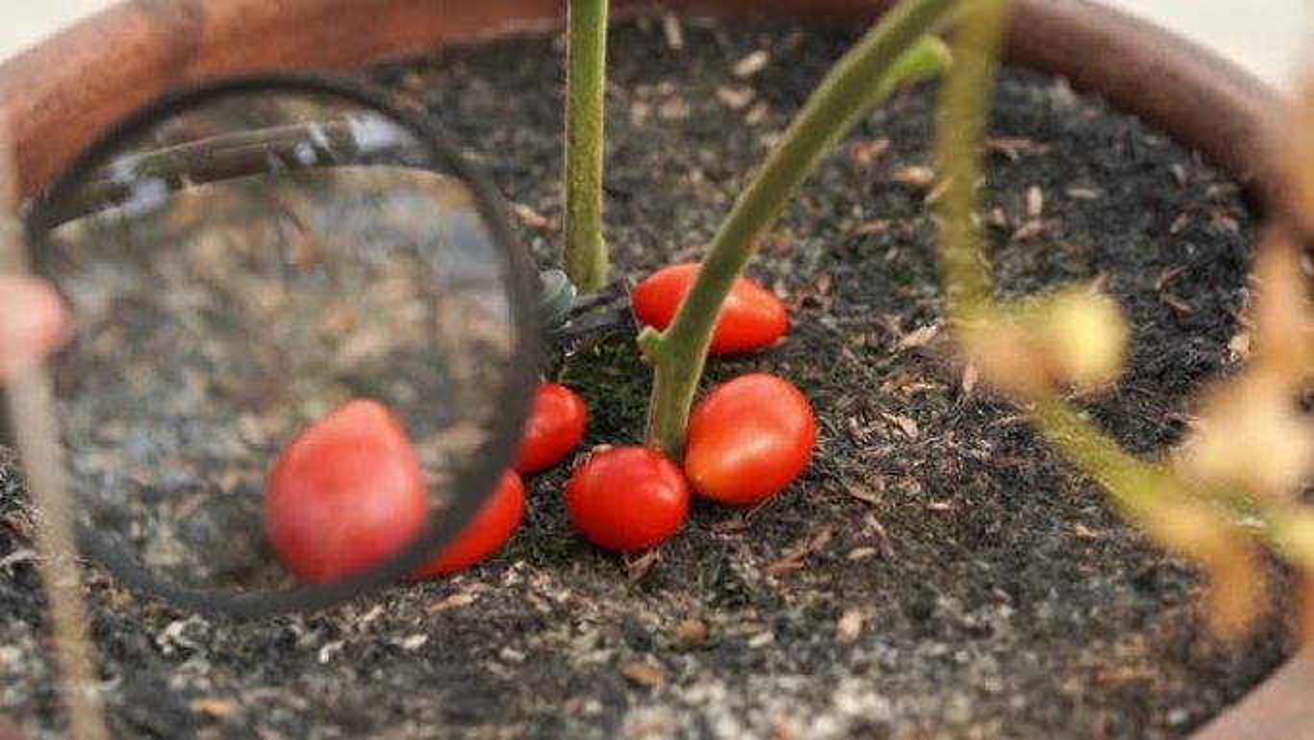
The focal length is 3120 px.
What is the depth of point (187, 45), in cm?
70.3
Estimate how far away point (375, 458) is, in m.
0.554
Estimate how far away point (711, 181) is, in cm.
72.7
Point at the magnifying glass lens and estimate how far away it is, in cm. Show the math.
Pixel: (281, 346)
Edges: (277, 85), (285, 604)
Size in the image = √((285 - 277)² + (604 - 85)²) = 519 px
Actual size ≈ 9.5 cm
Depth = focal length × actual size / size in the image = 3120 × 9.5 / 519 = 57.1 cm
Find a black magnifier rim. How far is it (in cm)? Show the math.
Pixel: (506, 396)
Edges: (291, 74), (375, 589)
Size in the image = √((375 - 291)² + (589 - 74)²) = 522 px
Actual size ≈ 8.7 cm
Depth = focal length × actual size / size in the image = 3120 × 8.7 / 522 = 52.0 cm
